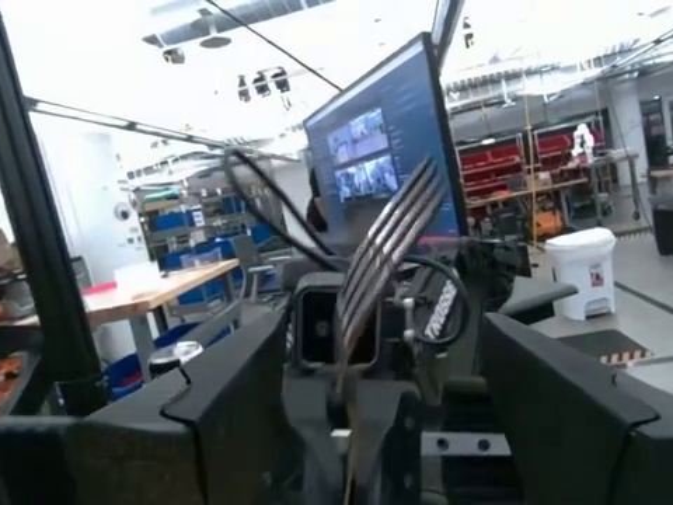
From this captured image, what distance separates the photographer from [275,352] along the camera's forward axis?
0.092m

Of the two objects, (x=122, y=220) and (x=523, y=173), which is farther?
(x=523, y=173)

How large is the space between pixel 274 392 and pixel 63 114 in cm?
466.7

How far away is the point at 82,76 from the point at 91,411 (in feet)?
14.776

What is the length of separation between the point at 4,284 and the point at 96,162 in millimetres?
1363

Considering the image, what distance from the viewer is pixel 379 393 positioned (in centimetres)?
19.6

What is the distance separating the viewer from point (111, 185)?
13.766 feet

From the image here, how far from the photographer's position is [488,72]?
17.549ft

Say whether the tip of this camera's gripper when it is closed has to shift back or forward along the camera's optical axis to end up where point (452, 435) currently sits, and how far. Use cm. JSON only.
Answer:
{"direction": "forward", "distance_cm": 10.2}

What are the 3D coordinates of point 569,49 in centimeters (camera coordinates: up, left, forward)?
(237.3, -273.5, 526.8)

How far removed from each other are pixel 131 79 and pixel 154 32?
1036 millimetres

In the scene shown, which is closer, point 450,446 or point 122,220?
point 450,446

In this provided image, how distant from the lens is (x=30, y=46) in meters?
3.480

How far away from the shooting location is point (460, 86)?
5.383 meters

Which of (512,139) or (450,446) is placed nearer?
(450,446)

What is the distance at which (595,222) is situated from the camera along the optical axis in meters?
5.424

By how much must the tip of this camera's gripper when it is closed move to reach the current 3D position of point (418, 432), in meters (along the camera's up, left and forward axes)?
(-0.061, -0.025, 0.092)

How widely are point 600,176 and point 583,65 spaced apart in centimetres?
131.6

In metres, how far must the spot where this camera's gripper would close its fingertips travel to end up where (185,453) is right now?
0.062

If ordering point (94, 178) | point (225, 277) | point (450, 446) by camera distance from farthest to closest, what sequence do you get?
point (94, 178), point (225, 277), point (450, 446)

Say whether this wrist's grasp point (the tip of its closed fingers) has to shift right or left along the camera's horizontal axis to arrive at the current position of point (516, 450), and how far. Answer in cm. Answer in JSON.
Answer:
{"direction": "right", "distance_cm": 2.4}

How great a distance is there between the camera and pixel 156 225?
4.895 metres

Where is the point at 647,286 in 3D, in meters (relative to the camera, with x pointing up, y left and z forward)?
(-0.286, -2.586, 3.723)

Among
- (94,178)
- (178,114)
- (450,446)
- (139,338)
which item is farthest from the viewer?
(178,114)

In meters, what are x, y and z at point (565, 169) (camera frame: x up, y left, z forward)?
(1.001, -2.753, 5.411)

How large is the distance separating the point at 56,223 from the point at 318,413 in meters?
0.400

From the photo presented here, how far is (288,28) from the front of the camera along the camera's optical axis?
4.026m
